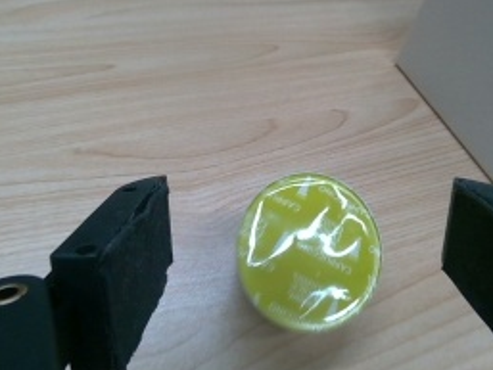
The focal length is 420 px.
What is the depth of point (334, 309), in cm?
13.0
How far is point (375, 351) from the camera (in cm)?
15.7
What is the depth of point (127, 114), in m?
0.208
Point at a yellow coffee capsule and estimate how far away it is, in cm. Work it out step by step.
Pixel: (309, 252)
Edges: (309, 175), (309, 330)
Apparent span = 330 − 175 = 155 px
Actual span ≈ 5.2 cm
Distance from the camera = focal length × actual span ÷ apparent span = 420 × 5.2 ÷ 155 = 14.1 cm
